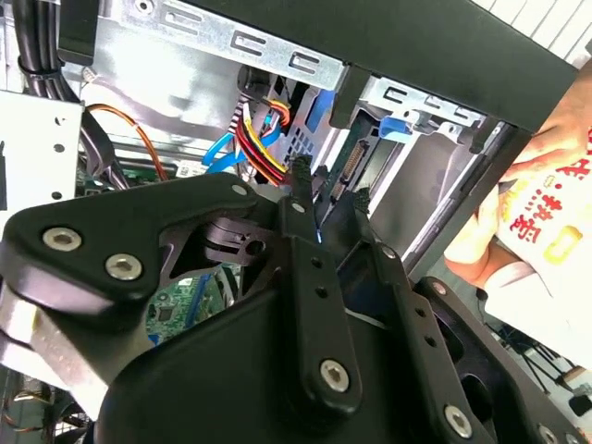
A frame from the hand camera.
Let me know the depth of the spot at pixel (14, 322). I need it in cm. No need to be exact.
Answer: 7
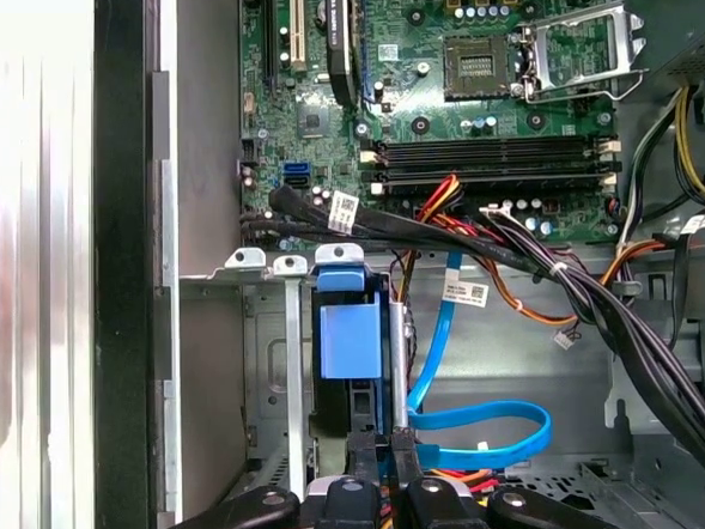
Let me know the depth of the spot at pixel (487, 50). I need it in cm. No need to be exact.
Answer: 31
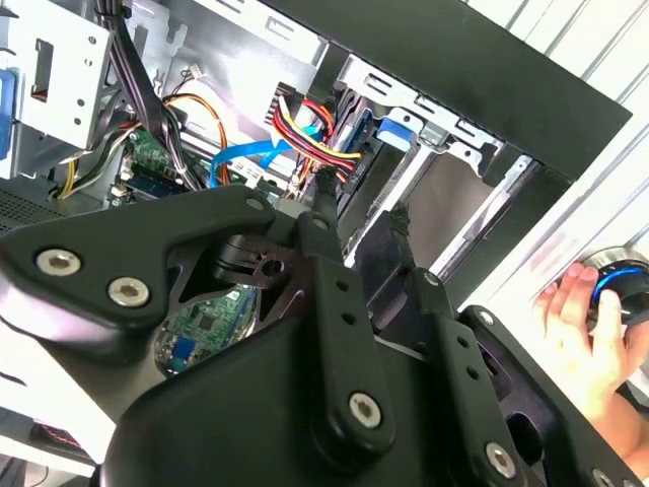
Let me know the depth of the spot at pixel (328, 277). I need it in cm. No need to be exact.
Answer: 9
